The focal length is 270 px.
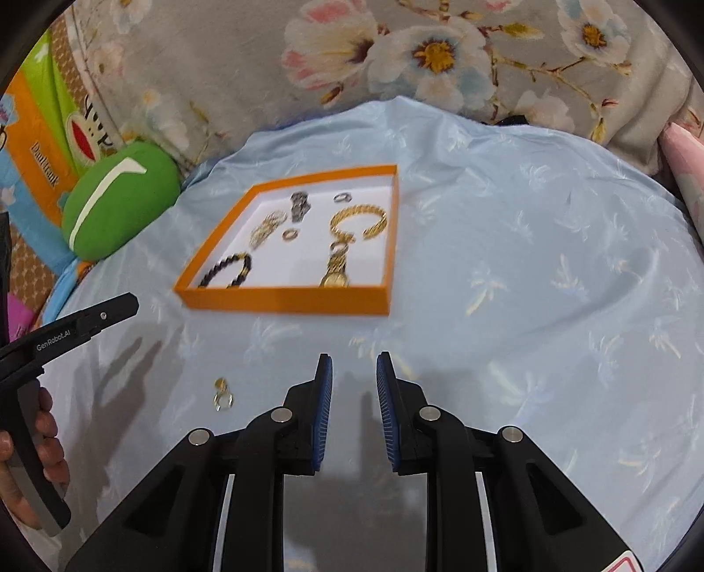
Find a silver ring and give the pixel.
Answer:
(343,197)

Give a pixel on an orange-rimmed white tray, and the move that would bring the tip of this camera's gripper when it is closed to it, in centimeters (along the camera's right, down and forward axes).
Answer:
(286, 299), offset (-5.2, -3.4, 7.3)

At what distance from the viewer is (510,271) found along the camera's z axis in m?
0.203

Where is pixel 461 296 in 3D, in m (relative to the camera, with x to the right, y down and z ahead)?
(0.082, 0.000, 0.196)

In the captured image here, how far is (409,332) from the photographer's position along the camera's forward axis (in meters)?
0.185

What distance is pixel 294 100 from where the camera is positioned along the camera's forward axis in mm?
406

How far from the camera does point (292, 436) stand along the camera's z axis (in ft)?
0.237

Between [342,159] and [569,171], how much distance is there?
0.338 metres

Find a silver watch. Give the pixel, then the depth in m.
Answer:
(300, 206), 0.320 m

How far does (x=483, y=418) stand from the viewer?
134mm

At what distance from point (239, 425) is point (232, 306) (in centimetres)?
10.6

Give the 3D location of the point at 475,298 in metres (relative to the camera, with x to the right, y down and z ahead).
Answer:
(0.092, 0.002, 0.192)

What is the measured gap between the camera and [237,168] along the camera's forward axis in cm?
45.3

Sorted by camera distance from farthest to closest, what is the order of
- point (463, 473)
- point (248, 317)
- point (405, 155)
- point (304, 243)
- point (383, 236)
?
point (405, 155)
point (304, 243)
point (383, 236)
point (248, 317)
point (463, 473)

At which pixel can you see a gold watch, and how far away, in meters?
(337,266), 0.242 meters

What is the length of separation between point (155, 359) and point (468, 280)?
0.294 metres

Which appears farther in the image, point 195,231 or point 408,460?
point 195,231

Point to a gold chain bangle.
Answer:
(359,220)

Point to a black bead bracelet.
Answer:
[229, 271]

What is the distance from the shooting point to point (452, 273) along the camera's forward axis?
21.3 centimetres

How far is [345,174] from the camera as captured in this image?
32.2cm

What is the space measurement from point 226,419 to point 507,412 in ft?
0.599

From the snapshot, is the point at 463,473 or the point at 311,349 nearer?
the point at 463,473
